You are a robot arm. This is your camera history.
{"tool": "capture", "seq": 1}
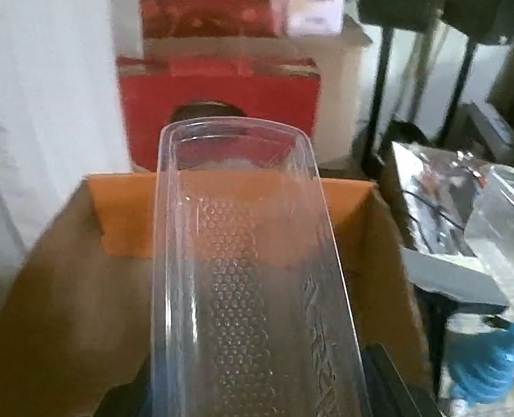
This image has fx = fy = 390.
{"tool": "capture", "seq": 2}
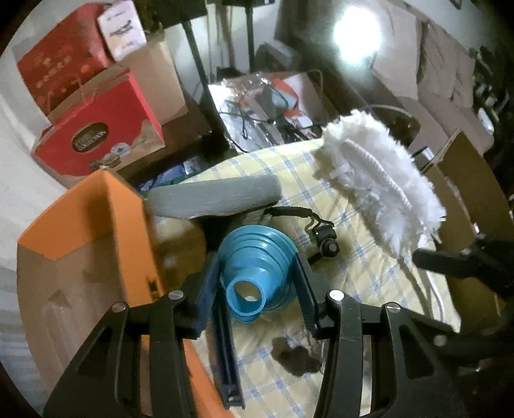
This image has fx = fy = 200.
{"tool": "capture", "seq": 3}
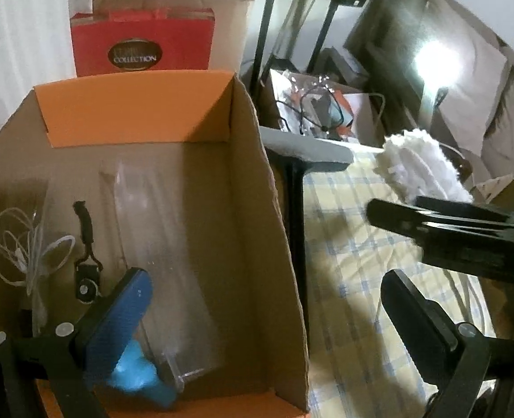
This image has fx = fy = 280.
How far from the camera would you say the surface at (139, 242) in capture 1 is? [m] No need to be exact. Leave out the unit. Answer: 0.39
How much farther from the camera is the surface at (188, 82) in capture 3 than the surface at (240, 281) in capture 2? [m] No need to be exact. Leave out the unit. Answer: 0.17
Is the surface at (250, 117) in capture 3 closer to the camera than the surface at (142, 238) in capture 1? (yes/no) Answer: yes
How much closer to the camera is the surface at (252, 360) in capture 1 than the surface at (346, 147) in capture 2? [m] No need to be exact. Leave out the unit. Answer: 0.09
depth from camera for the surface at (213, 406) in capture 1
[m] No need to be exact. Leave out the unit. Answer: 0.10
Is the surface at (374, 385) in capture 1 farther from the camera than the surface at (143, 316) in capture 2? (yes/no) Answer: yes
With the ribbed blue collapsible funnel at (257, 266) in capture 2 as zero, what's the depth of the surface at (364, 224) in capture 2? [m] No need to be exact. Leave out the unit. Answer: 0.11
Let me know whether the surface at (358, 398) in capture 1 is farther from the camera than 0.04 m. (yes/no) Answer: yes
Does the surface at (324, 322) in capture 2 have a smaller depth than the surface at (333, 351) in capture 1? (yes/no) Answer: yes
